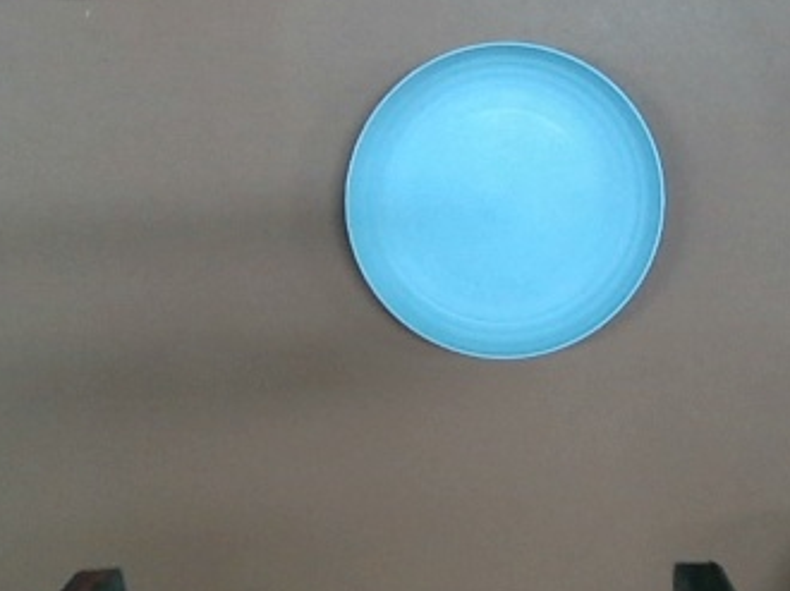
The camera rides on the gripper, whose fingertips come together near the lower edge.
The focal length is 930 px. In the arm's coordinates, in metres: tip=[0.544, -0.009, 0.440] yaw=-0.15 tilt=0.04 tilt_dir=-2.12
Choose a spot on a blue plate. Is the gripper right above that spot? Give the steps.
Blue plate: at (506, 202)
Spot straight below the gripper: (453, 228)
Offset right in the picture ≈ 0.034 m
Offset up in the picture ≈ 0.016 m
Picture right, in the arm's axes = (cos(yaw), sin(yaw)) = (cos(-0.15), sin(-0.15)) = (0.989, -0.149)
Picture up, in the arm's axes = (-sin(yaw), cos(yaw)) = (0.149, 0.989)
Move = offset right × picture right + offset up × picture up = 0.034 × (0.989, -0.149) + 0.016 × (0.149, 0.989) = (0.036, 0.011) m
Target = tip + move = (0.544, -0.009) + (0.036, 0.011) = (0.580, 0.002) m
Distance to move = √(0.036² + 0.011²) = 0.038 m
Lined up (within 0.02 m)? 0.038 ≥ 0.02, so no
